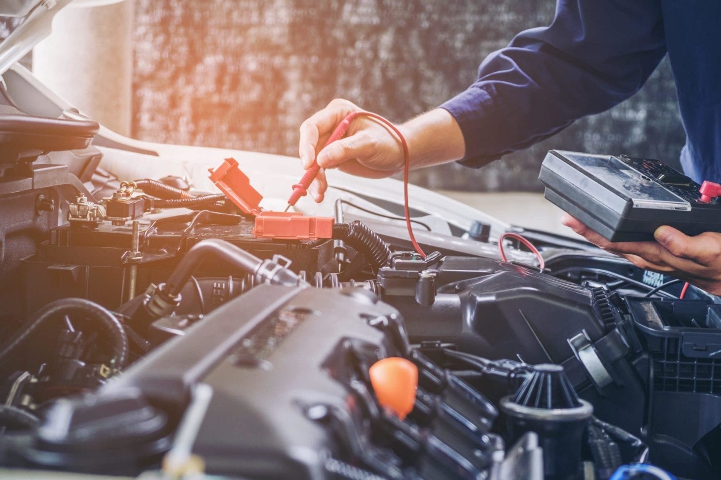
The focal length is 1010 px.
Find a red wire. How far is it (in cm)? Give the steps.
Location: (404, 176)
Edge pixels: (380, 115), (423, 257)
Span in pixels = √((423 − 380)² + (257 − 115)²) = 148 px
Physical span ≈ 14.2 cm
Depth = focal length × physical span ÷ span in pixels = 1010 × 14.2 ÷ 148 = 96.9 cm
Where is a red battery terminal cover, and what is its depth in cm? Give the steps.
Location: (266, 218)
Edge pixels: (210, 171), (331, 237)
Span in pixels = √((331 − 210)² + (237 − 171)²) = 138 px
Physical span ≈ 10.9 cm
Depth = focal length × physical span ÷ span in pixels = 1010 × 10.9 ÷ 138 = 79.8 cm
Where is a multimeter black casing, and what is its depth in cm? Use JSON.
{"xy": [630, 196], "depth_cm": 79.4}
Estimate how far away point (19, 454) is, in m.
0.541
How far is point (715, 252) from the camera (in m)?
0.832
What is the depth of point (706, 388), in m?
0.776
